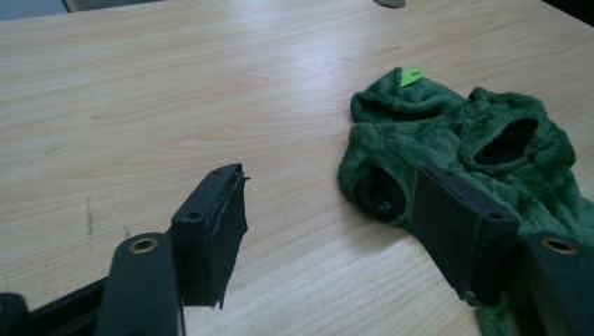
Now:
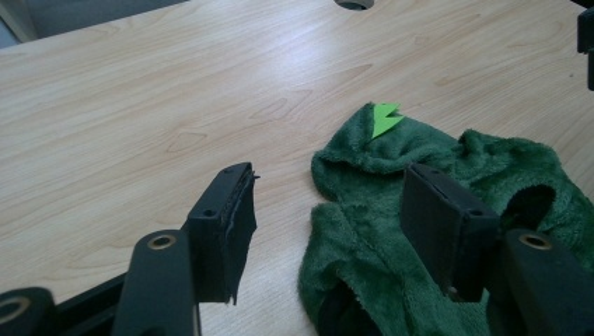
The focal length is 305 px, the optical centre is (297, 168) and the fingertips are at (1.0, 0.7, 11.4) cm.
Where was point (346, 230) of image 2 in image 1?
[377, 140]
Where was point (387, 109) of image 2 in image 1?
[412, 71]
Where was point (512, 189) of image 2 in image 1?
[505, 120]
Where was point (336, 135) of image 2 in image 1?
[371, 85]
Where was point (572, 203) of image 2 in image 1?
[550, 132]
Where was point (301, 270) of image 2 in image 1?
[341, 166]
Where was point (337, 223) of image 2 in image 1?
[371, 135]
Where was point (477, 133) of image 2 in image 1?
[483, 90]
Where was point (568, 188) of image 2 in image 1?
[547, 119]
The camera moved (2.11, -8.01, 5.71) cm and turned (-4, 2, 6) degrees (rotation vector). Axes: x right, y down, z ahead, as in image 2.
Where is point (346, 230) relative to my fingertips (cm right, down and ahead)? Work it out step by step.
In image 1: (377, 140)
Lens distortion: small
Corrected for the turn = (377, 140) rotated by (4, -2, -6) degrees = (362, 111)
Shift in y = 111 − 230 = -119 px
Pixels from centre = 111 − 168 = -57 px
Depth = (focal length × move down − pixels from centre × move ahead) ÷ shift = (305 × (-8.01) − (-57) × 5.71) ÷ (-119) = (-2443.05 − (-325.47)) ÷ (-119) = -2117.58 ÷ (-119) = 17.8 cm
Right of the camera = (x − centre x) × depth ÷ focal length = (346 − 297) × 17.8 ÷ 305 = 2.9 cm
Down from the camera = (y − centre y) × depth ÷ focal length = (230 − 168) × 17.8 ÷ 305 = 3.6 cm
From the fingertips = (right, down, depth) − fingertips = (2.9, 3.6, 17.8) − (1.0, 0.7, 11.4) = (1.9, 2.9, 6.4) cm
Between the fingers? no
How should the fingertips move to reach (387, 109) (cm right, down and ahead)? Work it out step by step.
In image 1: (412, 71)
Lens distortion: small
Corrected for the turn = (412, 71) rotated by (4, -2, -6) degrees = (391, 37)
Shift in y = 37 − 109 = -72 px
Pixels from centre = 37 − 168 = -131 px
Depth = (focal length × move down − pixels from centre × move ahead) ÷ shift = (305 × (-8.01) − (-131) × 5.71) ÷ (-72) = (-2443.05 − (-748.01)) ÷ (-72) = -1695.04 ÷ (-72) = 23.5 cm
Right of the camera = (x − centre x) × depth ÷ focal length = (387 − 297) × 23.5 ÷ 305 = 6.9 cm
Down from the camera = (y − centre y) × depth ÷ focal length = (109 − 168) × 23.5 ÷ 305 = -4.5 cm
From the fingertips = (right, down, depth) − fingertips = (6.9, -4.5, 23.5) − (1.0, 0.7, 11.4) = (5.9, -5.2, 12.1) cm
Between the fingers? no
